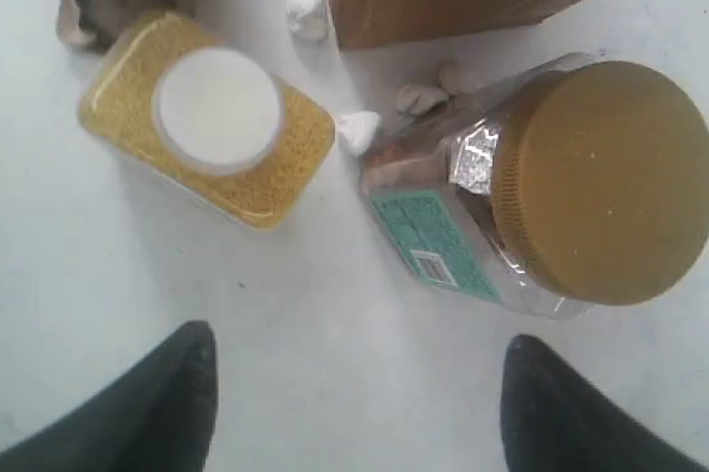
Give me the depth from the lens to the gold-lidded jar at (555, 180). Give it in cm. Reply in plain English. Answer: The picture puts the gold-lidded jar at (555, 180) at a depth of 22 centimetres.
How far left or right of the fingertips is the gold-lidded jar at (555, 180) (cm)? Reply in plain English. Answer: Seen from the wrist camera, the gold-lidded jar at (555, 180) is offset from the fingertips by 7 centimetres to the right.
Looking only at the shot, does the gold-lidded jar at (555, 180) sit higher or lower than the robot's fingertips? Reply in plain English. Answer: The gold-lidded jar at (555, 180) is higher in the shot.
